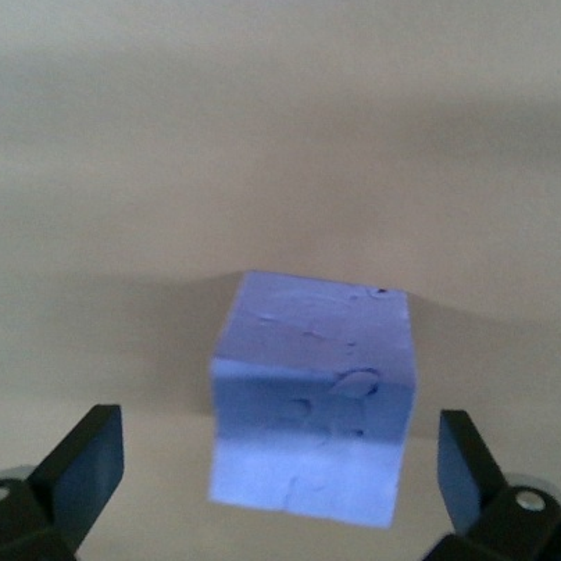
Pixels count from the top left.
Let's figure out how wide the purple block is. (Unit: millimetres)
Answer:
59
